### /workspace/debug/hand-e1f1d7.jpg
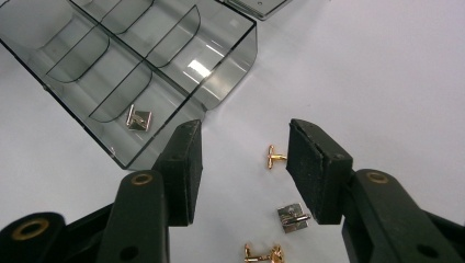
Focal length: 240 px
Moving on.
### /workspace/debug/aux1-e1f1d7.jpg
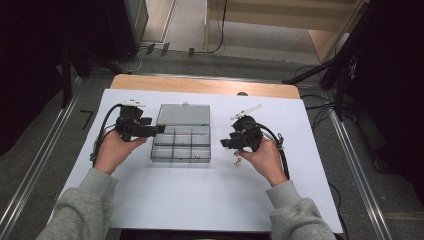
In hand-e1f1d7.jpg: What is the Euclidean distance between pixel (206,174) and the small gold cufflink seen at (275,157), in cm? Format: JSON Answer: {"result_cm": 5.1}
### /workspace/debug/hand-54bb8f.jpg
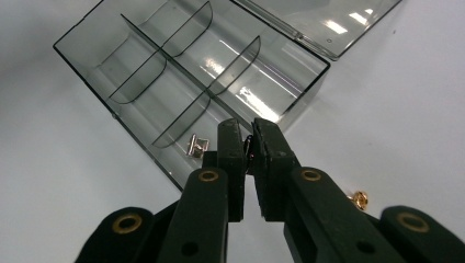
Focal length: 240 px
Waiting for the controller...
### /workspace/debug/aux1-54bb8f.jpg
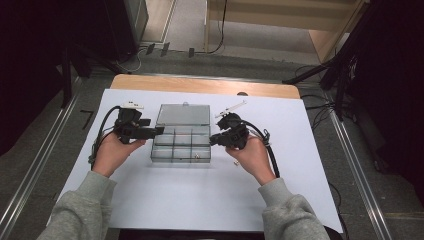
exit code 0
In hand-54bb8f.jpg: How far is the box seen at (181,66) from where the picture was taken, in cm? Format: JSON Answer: {"result_cm": 20.0}
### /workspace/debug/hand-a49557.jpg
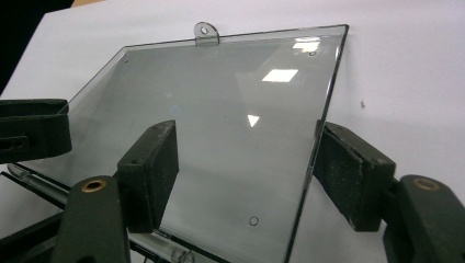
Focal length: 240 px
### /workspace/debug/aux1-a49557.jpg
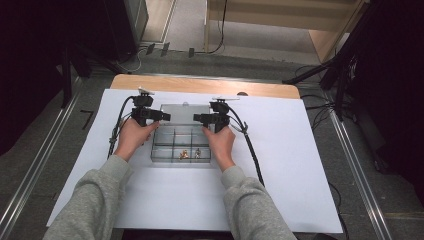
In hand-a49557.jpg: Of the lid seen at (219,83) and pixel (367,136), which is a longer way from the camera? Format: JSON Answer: {"result": "lid seen at (219,83)"}
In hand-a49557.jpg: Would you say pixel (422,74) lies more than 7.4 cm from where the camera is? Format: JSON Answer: {"result": true}
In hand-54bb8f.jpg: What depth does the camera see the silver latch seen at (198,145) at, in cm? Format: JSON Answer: {"result_cm": 19.1}
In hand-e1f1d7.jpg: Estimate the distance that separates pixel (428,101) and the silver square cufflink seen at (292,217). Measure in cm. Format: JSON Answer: {"result_cm": 12.5}
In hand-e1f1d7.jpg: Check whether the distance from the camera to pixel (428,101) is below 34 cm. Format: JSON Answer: {"result": true}
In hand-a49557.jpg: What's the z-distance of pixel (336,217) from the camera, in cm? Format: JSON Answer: {"result_cm": 10.0}
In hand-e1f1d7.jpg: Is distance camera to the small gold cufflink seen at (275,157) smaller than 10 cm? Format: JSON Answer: {"result": false}
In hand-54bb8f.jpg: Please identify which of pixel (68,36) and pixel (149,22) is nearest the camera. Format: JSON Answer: {"result": "pixel (68,36)"}
